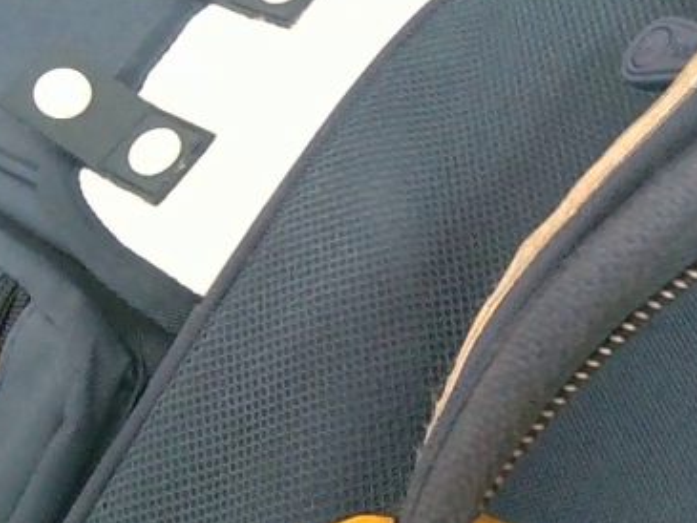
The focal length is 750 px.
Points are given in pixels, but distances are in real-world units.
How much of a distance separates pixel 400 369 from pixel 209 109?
9.2 centimetres

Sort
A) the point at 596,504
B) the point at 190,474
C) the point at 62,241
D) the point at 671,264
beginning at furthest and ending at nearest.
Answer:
the point at 62,241 > the point at 190,474 > the point at 596,504 > the point at 671,264

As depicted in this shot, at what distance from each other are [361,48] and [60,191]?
0.283 feet

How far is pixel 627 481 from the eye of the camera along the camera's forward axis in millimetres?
123

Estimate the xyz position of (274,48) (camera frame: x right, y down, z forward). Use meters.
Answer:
(-0.019, -0.056, 0.198)

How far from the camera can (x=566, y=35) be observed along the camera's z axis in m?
0.160

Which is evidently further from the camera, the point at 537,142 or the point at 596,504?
the point at 537,142

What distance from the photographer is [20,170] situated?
0.673 ft

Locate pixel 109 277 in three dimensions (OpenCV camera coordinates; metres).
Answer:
(-0.057, 0.004, 0.182)

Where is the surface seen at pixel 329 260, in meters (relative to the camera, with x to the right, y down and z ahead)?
(-0.004, 0.000, 0.153)

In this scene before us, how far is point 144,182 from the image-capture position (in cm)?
19.2

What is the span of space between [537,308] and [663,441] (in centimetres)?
7.7

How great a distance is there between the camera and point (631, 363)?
130 millimetres

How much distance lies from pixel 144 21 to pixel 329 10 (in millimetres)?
55

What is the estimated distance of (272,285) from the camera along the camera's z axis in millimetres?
156

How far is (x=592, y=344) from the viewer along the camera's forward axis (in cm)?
6.1

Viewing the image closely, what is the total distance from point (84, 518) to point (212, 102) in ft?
0.342

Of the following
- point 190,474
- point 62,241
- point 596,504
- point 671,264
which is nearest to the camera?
point 671,264

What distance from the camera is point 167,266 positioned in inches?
7.00

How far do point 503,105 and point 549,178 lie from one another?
0.020m

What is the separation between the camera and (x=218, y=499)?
143 mm

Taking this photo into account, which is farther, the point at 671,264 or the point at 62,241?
the point at 62,241

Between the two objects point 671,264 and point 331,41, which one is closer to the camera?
point 671,264
